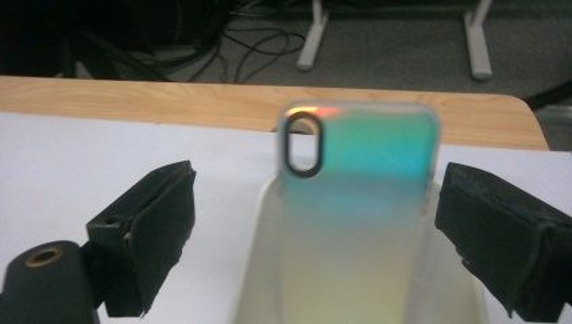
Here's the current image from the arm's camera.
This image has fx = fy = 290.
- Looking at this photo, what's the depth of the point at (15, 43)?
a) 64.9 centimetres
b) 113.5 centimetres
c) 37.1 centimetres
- b
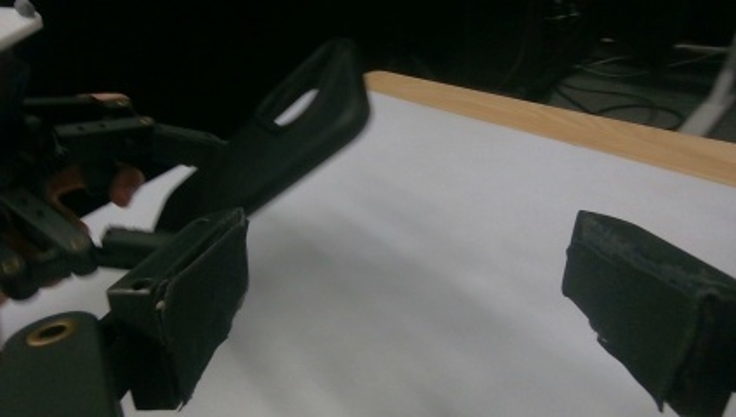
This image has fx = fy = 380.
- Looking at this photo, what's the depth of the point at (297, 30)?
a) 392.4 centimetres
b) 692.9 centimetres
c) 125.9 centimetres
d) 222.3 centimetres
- c
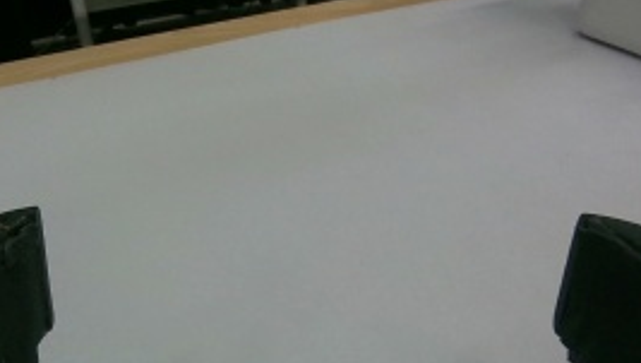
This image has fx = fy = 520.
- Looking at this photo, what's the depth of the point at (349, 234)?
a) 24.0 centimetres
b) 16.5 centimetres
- a
